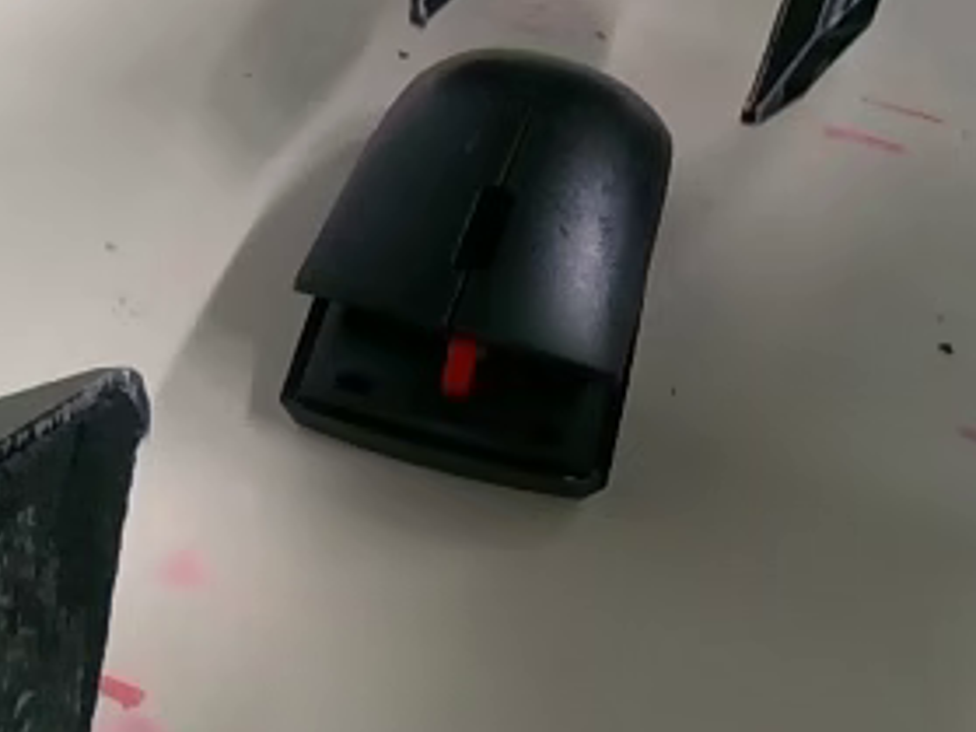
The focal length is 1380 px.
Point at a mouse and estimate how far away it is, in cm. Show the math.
Pixel: (470, 278)
Edge pixels: (322, 230), (641, 294)
Size in pixels = √((641 − 322)² + (294 − 230)²) = 325 px
True size ≈ 5.7 cm
Depth = focal length × true size ÷ size in pixels = 1380 × 5.7 ÷ 325 = 24.2 cm
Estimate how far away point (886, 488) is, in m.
0.25
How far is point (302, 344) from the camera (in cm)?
23.7
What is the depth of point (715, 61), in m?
0.35
